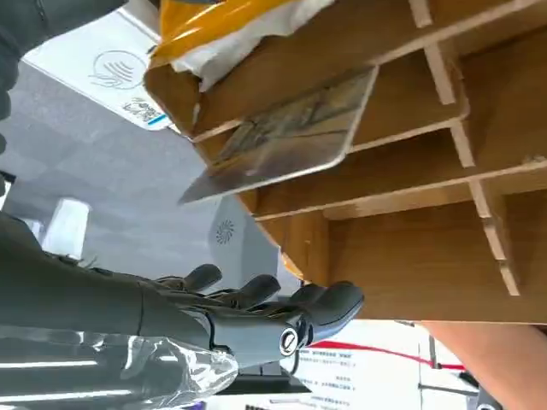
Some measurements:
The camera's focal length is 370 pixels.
(1) What's the z-distance of the card at (290, 137) from the camera? Tell me briefly.
Solution: Somewhere near 11 cm.
(2) Judging by depth only, is the spot at (360, 196) nearer to the viewer than the spot at (361, 76)? True or false?
Solution: false
(3) Compute the depth of the spot at (305, 87) in camera coordinates. Tell me briefly.
Solution: Looks like 13 cm.
(4) Is the spot at (284, 133) nearer to the camera than the spot at (540, 377), or the other way round? Tell me briefly.
Solution: The spot at (284, 133) is nearer.
(5) Please tell me the depth of the spot at (343, 30) as seen from the camera. Tell me briefly.
Solution: The camera is 12 cm from the spot at (343, 30).
(6) More than 8 cm between the camera and the spot at (261, 135)? True or false?
Solution: true
